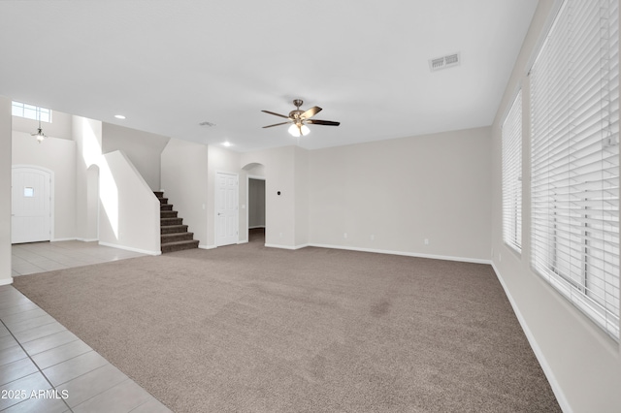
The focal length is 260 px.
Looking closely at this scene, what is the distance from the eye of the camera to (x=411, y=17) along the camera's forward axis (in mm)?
2188

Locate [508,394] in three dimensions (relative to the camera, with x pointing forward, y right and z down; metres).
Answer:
(1.65, 1.26, 1.19)

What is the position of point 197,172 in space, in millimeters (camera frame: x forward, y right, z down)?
(7129, -3103, -945)

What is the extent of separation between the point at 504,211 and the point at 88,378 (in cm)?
495

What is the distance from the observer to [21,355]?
2096 millimetres

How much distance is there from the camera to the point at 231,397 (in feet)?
5.29

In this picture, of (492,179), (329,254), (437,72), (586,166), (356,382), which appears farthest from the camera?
(329,254)

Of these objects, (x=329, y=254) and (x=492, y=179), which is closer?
(x=492, y=179)

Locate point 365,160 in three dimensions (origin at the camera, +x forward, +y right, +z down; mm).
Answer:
(6539, 1380, -1160)

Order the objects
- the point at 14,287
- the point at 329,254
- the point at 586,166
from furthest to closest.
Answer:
the point at 329,254
the point at 14,287
the point at 586,166

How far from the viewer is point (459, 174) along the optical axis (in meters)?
5.44

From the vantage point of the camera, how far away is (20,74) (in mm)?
3152

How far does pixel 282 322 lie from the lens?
2.63m

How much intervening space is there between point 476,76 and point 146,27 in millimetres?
3625

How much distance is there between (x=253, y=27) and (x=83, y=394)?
3033mm

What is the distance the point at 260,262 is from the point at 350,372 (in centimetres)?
375

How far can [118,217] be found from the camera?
691 cm

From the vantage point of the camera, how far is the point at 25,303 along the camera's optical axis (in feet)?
10.2

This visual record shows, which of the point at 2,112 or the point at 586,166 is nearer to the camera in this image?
the point at 586,166

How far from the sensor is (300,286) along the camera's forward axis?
379cm

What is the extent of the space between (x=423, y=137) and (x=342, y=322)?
4.75 m

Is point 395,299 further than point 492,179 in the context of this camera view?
No

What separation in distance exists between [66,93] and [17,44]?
1.25 meters
